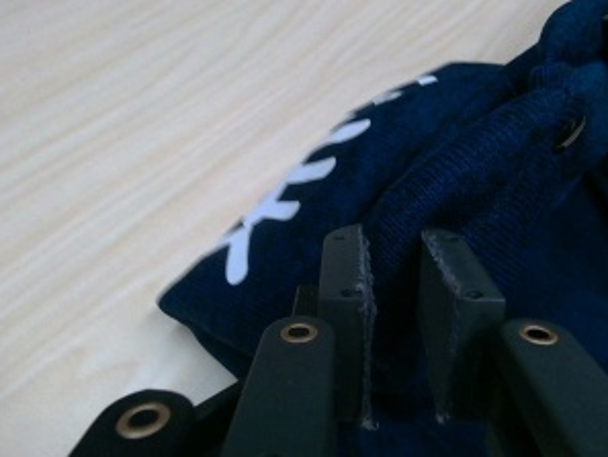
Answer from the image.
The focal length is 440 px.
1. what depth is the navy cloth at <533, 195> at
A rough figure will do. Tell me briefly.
The depth is 13 cm.
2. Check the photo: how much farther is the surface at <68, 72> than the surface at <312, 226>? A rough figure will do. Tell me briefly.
Roughly 13 cm farther from the camera.
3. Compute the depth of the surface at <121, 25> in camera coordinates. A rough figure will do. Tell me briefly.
32 cm from the camera.
